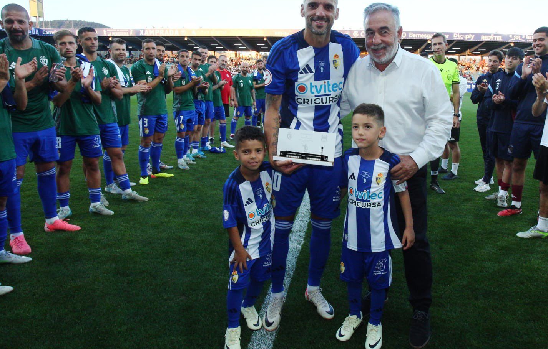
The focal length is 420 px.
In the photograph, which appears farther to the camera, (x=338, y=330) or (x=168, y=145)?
(x=168, y=145)

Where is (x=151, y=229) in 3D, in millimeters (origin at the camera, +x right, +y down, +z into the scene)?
(-1452, 660, 5226)

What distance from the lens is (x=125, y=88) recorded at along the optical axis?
6.85 m

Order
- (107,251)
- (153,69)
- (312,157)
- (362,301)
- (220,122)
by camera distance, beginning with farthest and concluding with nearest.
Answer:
(220,122)
(153,69)
(107,251)
(362,301)
(312,157)

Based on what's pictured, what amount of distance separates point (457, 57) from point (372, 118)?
56099mm

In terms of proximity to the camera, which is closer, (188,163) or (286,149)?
(286,149)

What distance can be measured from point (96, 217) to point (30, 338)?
2817 mm

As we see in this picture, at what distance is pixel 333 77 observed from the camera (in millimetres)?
2913

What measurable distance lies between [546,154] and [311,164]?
3.10m

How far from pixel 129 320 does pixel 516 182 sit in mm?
4916

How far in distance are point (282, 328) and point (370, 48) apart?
2.07m

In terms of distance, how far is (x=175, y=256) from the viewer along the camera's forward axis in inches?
173

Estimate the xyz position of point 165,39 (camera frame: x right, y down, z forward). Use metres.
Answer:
(-11.91, -15.15, 48.09)

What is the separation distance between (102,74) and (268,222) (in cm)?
441

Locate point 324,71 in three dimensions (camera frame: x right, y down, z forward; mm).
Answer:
(357, -727, 2886)

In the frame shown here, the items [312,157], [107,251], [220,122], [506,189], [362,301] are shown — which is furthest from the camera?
[220,122]

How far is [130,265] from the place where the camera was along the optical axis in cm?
417

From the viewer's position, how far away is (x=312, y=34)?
2796mm

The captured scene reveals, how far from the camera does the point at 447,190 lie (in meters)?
6.93

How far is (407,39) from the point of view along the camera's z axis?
140ft

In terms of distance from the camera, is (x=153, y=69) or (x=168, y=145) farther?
(x=168, y=145)

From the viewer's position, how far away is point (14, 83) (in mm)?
4125

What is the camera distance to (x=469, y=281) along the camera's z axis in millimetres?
3643
